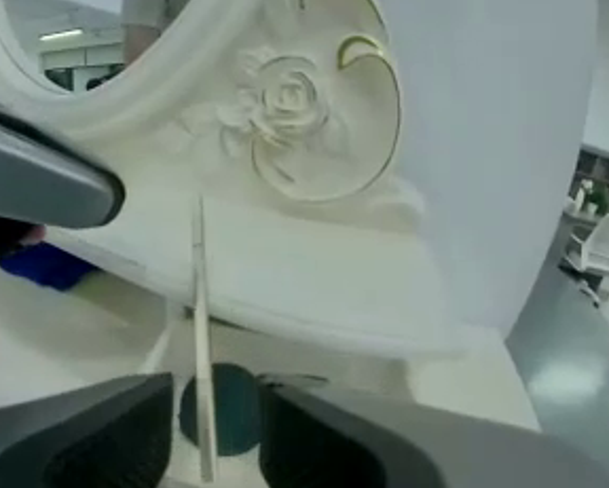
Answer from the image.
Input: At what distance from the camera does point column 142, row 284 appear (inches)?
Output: 6.7 inches
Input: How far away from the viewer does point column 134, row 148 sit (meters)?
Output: 0.276 meters
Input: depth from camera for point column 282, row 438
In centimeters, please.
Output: 9.8 centimeters
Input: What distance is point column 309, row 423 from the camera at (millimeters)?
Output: 85 millimeters
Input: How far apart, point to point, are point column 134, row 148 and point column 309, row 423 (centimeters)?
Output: 29.3 centimeters
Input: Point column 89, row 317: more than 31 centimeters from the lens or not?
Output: no
